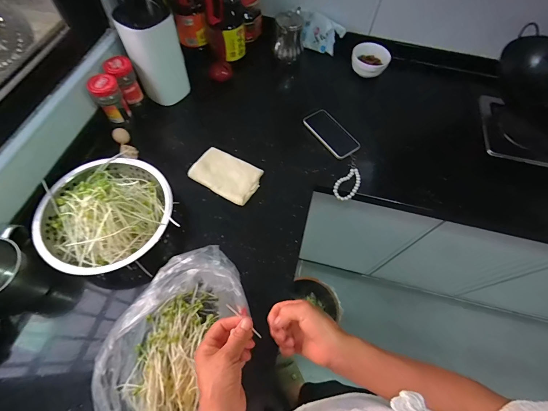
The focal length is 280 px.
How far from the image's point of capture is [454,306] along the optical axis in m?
1.40

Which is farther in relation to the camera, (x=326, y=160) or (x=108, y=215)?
(x=326, y=160)

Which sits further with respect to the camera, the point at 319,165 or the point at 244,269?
the point at 319,165

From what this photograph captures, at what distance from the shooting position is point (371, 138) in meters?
1.12

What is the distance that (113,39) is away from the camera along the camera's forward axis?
739mm

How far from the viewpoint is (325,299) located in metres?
1.24

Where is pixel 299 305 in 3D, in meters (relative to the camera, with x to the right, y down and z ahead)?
(0.036, 0.142, 0.403)

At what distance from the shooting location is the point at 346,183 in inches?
29.46

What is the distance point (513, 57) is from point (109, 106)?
107.6 centimetres

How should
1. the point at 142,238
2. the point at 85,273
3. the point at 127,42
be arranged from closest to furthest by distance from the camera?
1. the point at 85,273
2. the point at 142,238
3. the point at 127,42

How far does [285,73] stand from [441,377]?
970 mm

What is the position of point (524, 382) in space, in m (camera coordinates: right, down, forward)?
(1.226, 0.865, 1.387)

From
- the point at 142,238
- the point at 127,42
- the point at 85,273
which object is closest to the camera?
the point at 85,273

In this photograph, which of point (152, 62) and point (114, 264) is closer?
point (114, 264)

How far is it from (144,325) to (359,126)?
98.7 cm

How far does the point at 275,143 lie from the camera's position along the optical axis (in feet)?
2.62

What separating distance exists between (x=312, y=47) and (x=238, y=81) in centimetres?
29.2

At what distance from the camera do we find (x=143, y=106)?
0.83 metres

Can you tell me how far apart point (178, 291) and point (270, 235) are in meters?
0.24

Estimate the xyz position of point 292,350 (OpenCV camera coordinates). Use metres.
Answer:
(0.028, 0.215, 0.418)

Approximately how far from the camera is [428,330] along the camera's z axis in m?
1.49

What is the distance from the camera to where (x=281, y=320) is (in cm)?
40.5

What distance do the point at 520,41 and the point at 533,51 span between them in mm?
78
